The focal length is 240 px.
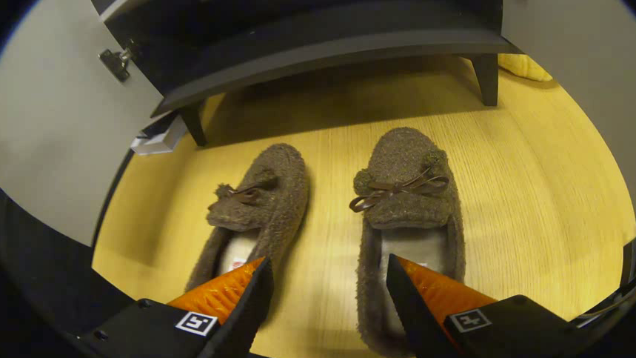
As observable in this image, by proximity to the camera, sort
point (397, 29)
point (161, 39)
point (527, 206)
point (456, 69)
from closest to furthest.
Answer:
1. point (527, 206)
2. point (397, 29)
3. point (161, 39)
4. point (456, 69)

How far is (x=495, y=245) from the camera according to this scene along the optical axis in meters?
0.170

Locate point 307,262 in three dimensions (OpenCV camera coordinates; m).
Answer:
(-0.011, 0.092, 0.220)

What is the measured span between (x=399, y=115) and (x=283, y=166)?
17.3cm

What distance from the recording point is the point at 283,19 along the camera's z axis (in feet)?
1.144

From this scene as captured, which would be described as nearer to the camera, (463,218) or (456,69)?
(463,218)

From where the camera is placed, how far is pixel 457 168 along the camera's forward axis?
0.739 feet

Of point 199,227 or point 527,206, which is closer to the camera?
point 527,206

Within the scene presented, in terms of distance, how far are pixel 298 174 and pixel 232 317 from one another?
0.168 metres

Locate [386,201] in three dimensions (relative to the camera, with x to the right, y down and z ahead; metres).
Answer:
(0.046, 0.018, 0.155)

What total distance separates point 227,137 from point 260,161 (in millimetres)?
155

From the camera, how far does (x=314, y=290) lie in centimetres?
20.2

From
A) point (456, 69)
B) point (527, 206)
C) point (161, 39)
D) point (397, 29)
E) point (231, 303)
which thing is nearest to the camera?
point (231, 303)

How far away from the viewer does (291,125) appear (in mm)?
332

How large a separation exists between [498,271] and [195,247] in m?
0.334

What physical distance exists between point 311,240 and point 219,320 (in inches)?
6.26

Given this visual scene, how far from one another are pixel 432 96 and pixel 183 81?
0.371m

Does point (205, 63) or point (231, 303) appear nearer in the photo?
point (231, 303)

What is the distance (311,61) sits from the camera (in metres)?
0.207

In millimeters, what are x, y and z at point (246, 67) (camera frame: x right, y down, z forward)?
(-86, -145, 239)

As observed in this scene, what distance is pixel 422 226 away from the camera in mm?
142

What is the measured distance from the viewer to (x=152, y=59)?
0.789 ft

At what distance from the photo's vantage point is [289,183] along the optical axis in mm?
222
